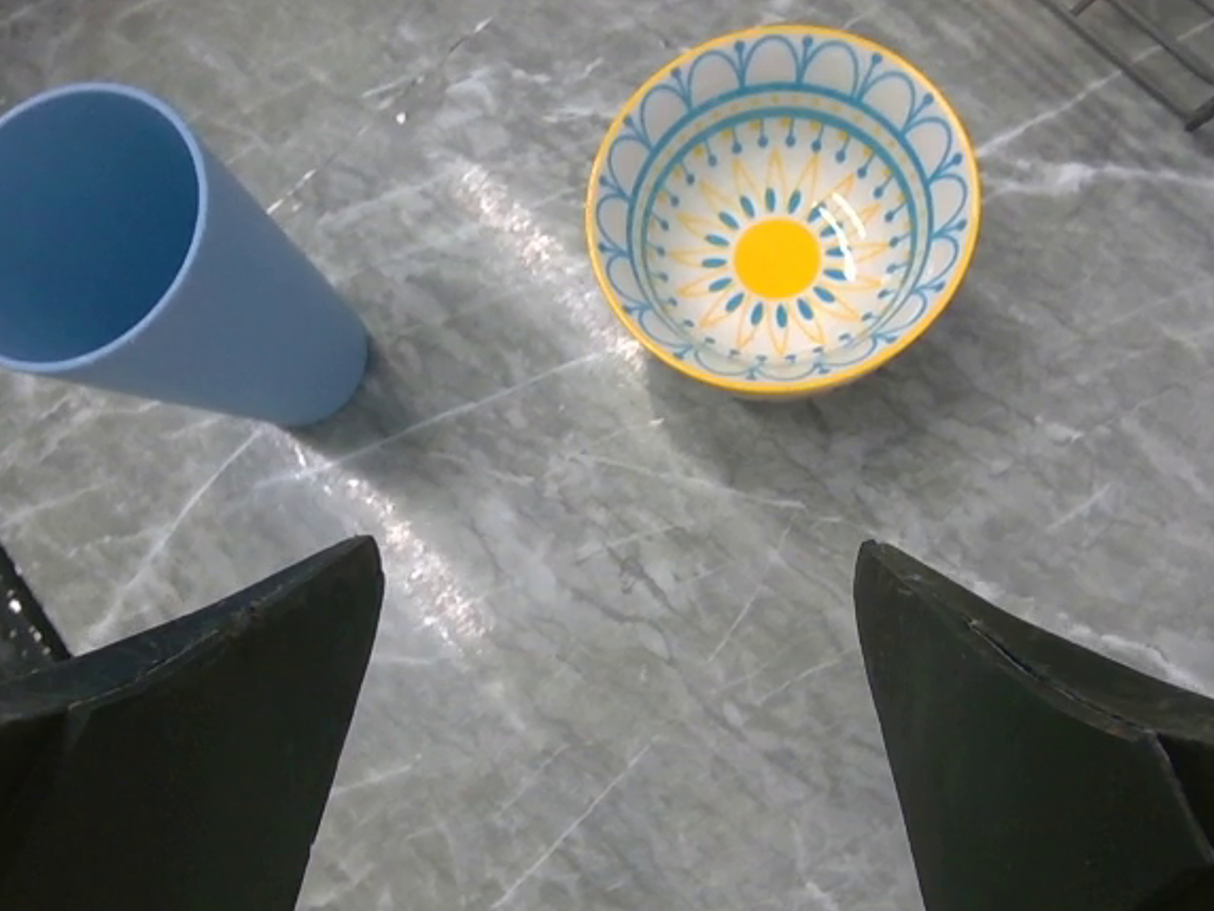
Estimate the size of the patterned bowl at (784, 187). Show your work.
Actual span ~ 12.2 cm
Opposite edges: (641, 339), (924, 78)
Span in the image = sqrt((924 - 641)**2 + (339 - 78)**2) = 385 px
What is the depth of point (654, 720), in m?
0.310
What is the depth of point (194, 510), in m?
0.351
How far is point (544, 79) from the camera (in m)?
0.367
